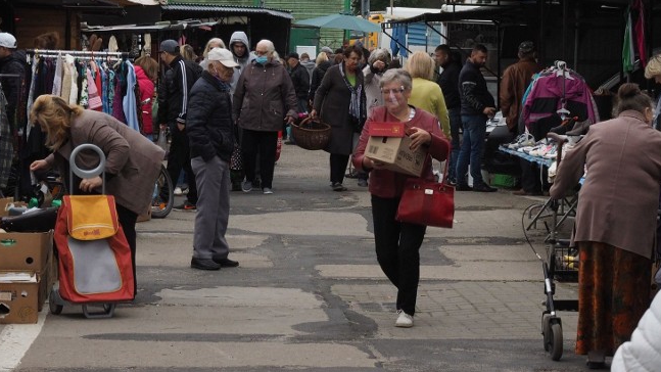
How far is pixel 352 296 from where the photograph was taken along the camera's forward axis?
10.9 meters

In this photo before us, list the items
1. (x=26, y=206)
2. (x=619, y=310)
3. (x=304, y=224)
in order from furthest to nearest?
1. (x=304, y=224)
2. (x=26, y=206)
3. (x=619, y=310)

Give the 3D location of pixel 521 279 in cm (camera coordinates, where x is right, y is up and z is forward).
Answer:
(173, -85, 1198)

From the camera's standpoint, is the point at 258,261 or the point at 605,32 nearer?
the point at 258,261

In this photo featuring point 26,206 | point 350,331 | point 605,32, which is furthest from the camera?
point 605,32

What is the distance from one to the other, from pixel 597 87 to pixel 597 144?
488 inches

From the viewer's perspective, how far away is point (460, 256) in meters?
13.3

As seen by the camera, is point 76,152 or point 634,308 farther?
point 76,152

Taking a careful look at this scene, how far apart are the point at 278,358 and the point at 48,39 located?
346 inches

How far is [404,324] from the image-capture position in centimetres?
959

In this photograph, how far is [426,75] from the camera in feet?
45.1

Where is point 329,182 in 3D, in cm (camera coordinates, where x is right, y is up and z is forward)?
(-2, 5, 1990)

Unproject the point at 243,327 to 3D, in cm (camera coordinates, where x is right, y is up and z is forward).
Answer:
(-62, -101, 947)

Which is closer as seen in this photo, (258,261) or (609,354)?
(609,354)

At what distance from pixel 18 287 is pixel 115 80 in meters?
5.47

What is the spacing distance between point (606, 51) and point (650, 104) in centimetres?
1259

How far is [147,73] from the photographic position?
53.9ft

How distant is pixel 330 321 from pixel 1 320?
2.35m

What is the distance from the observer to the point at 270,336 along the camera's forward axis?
9122 mm

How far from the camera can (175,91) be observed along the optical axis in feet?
52.2

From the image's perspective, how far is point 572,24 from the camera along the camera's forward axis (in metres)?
19.0

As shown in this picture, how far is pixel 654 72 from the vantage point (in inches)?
449

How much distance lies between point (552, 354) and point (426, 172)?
1699mm
